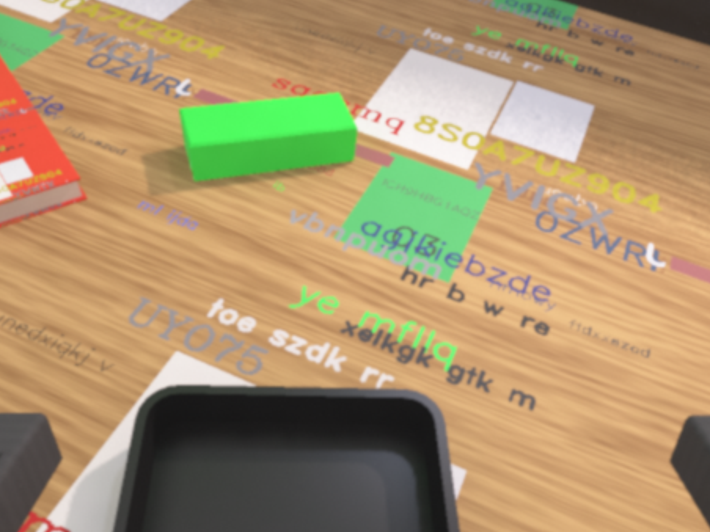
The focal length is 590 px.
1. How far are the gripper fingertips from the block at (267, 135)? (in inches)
~8.4 inches
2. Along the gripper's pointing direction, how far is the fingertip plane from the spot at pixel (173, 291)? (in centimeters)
~14.0 centimeters
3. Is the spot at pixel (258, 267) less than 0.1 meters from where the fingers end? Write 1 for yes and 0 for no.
0
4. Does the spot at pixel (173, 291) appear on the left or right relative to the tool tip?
Left
